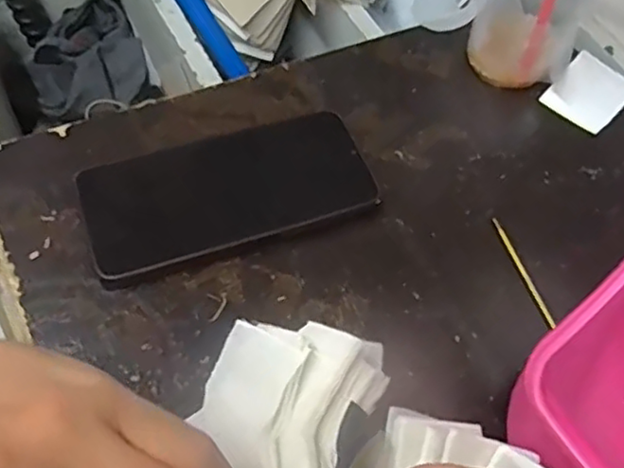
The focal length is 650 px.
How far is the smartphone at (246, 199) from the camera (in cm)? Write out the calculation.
Edges: (87, 234), (365, 161)
Physical size across the line of sight: about 16.4 cm
Size in pixels = sqrt((365 - 87)^2 + (234 - 161)^2) = 287 px
Depth = focal length * physical size / size in pixels = 650 * 16.4 / 287 = 37.1 cm
